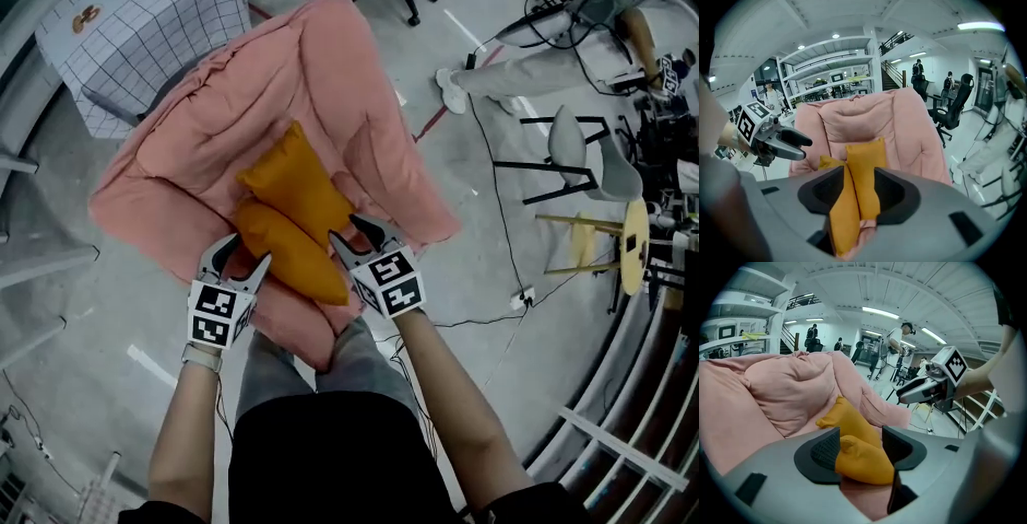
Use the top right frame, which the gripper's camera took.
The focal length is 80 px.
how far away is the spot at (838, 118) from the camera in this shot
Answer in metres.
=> I'd say 0.353m.
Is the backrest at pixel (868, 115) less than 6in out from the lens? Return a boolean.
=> false
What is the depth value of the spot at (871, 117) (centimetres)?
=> Close to 35.3cm.
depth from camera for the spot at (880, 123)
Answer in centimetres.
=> Close to 36.4cm.
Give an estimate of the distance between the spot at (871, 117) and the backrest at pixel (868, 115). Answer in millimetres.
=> About 17mm, straight-line.
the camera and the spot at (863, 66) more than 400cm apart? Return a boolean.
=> false
